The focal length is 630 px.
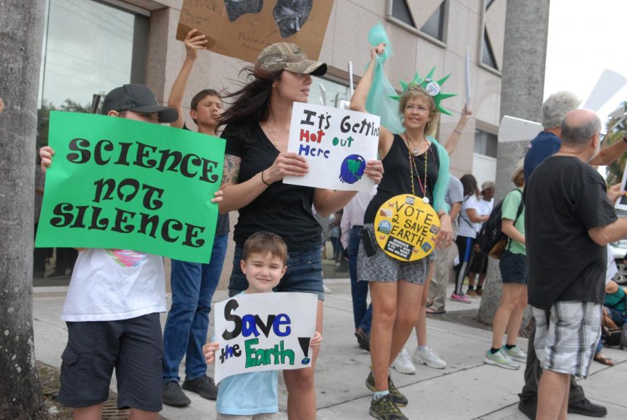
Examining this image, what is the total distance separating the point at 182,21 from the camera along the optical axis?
3.34 meters

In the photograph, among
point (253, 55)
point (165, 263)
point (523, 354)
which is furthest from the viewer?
point (165, 263)

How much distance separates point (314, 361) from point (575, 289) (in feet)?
4.82

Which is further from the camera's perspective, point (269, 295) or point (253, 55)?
point (253, 55)

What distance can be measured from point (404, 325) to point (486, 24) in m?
10.5

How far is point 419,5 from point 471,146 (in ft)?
10.4

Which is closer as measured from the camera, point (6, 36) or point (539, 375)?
point (6, 36)

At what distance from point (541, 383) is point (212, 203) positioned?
203cm

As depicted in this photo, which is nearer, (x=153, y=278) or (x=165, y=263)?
(x=153, y=278)

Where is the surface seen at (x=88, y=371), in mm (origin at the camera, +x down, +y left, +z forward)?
(651, 903, 2530)

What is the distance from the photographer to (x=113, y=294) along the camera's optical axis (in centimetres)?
255

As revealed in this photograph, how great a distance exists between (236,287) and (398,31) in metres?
8.56

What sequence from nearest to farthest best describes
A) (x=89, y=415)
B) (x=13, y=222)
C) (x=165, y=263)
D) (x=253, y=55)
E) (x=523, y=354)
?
(x=89, y=415)
(x=13, y=222)
(x=253, y=55)
(x=523, y=354)
(x=165, y=263)

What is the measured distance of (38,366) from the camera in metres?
4.07

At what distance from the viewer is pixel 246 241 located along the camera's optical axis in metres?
2.79

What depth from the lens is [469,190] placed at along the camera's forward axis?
368 inches

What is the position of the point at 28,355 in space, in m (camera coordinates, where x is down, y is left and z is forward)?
(0.74, 1.44, 3.18)

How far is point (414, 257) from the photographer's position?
13.0ft

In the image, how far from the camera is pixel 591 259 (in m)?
3.34

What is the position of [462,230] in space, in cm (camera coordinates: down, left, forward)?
(32, -233, 985)

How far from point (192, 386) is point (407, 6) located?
28.0ft

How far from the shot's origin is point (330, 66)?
30.4 feet

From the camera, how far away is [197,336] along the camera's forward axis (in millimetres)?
3939
